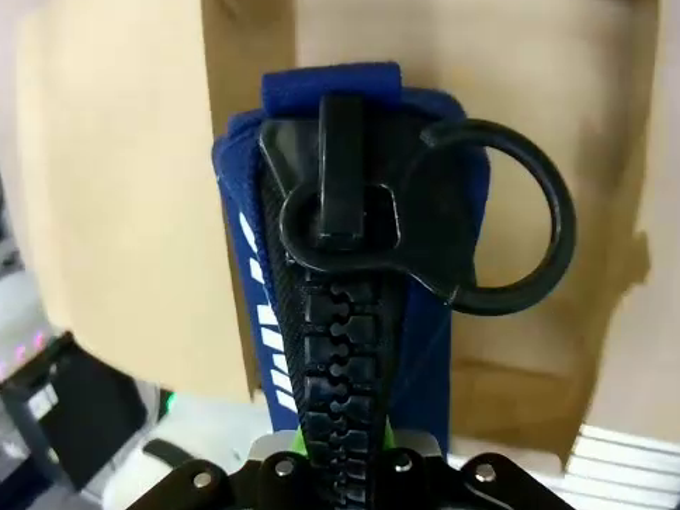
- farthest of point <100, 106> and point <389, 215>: Point <100, 106>.
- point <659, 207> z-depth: 24.1 cm.
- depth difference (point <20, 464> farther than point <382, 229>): 191.3 cm.
